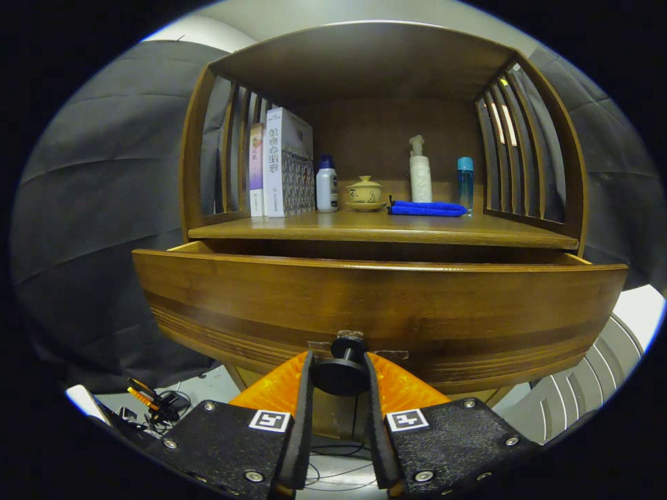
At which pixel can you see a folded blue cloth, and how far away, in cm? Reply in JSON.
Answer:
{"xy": [426, 208], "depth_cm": 36.4}

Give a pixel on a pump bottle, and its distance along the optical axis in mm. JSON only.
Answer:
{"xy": [420, 170], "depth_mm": 418}

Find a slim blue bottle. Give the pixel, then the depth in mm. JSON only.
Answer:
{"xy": [465, 182], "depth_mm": 390}

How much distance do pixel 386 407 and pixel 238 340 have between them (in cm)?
14.7

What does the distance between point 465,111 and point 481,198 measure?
28.1 centimetres

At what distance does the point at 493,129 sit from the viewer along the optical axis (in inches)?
12.95

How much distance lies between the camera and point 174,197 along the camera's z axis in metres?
0.71

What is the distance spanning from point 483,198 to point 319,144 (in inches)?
17.59

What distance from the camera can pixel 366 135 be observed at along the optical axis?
19.74 inches

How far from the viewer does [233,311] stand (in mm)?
164

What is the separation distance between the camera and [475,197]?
0.47 metres

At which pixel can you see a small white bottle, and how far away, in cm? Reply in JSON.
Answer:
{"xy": [326, 185], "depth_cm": 43.0}

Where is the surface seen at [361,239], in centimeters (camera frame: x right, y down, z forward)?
(2.9, -1.3, 23.1)

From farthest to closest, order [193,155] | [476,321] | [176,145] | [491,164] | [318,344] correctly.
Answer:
1. [176,145]
2. [491,164]
3. [193,155]
4. [318,344]
5. [476,321]

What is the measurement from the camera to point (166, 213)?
0.69 meters

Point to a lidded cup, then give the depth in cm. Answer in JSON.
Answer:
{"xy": [364, 193], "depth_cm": 42.4}

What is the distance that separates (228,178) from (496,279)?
16.92 inches

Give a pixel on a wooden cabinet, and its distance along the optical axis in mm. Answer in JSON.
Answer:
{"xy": [372, 139], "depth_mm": 501}

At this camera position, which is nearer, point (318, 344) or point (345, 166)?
point (318, 344)

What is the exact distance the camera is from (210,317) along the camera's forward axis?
6.88 inches

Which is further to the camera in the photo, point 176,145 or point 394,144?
point 176,145

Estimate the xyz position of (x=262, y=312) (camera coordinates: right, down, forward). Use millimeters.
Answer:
(-52, 52, 155)

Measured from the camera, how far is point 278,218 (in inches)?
15.29
